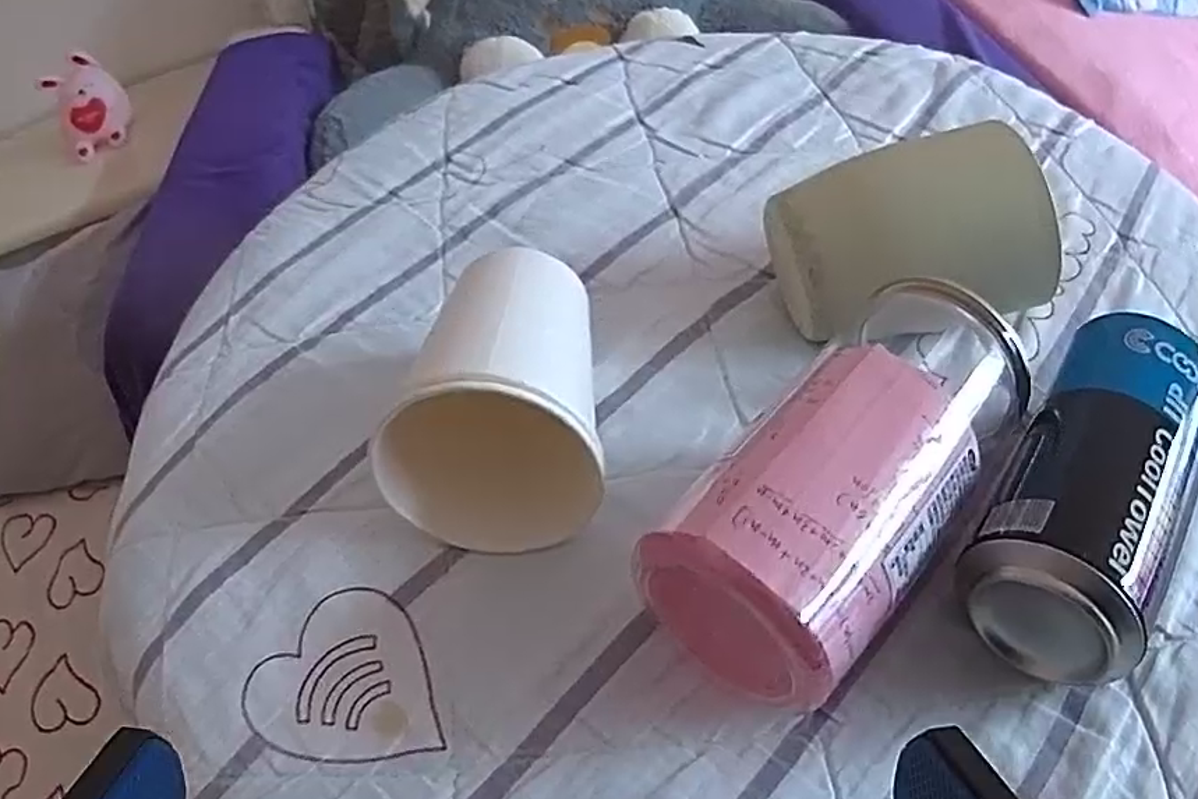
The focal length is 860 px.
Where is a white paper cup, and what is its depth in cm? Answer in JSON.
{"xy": [486, 455], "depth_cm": 28.3}
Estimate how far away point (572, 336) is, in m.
0.285
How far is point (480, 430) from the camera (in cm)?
28.0
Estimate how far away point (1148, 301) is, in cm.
30.9
